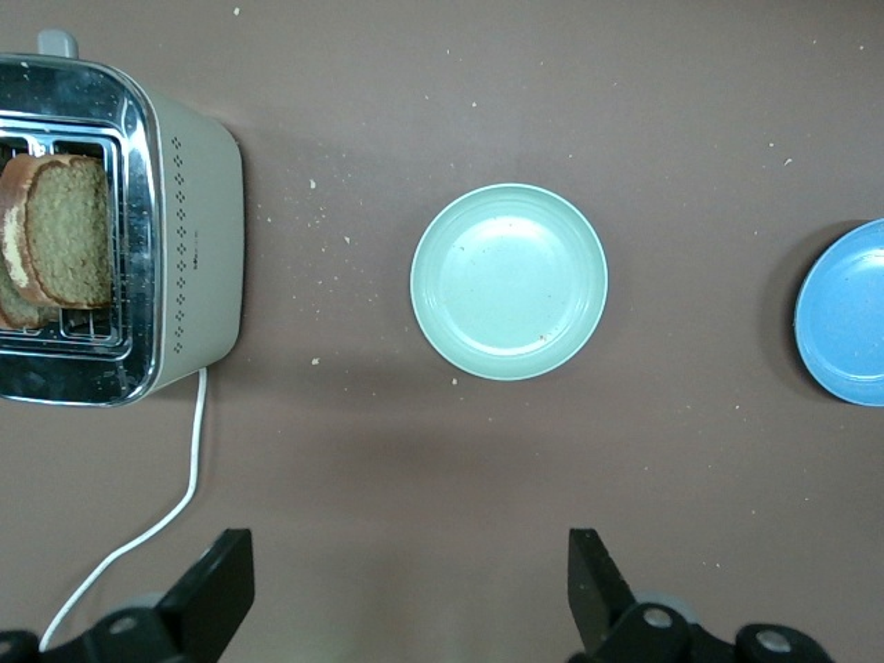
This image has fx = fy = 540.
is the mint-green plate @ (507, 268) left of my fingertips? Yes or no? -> no
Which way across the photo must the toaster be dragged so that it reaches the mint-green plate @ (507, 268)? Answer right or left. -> right
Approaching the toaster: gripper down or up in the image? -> up
